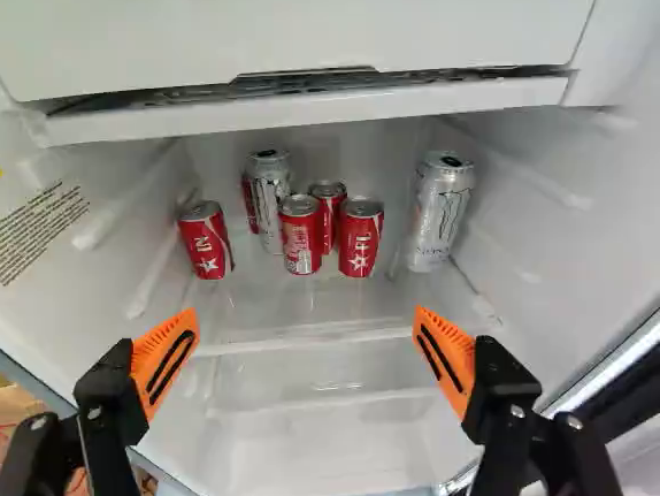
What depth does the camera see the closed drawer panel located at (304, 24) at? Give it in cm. 13.9
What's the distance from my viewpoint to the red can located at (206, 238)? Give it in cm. 35.5
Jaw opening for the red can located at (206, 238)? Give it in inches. 2.2
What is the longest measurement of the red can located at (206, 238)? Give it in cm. 10.8
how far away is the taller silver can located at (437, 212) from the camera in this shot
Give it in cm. 32.5
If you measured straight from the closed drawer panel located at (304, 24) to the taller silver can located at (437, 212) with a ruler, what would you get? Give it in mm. 254
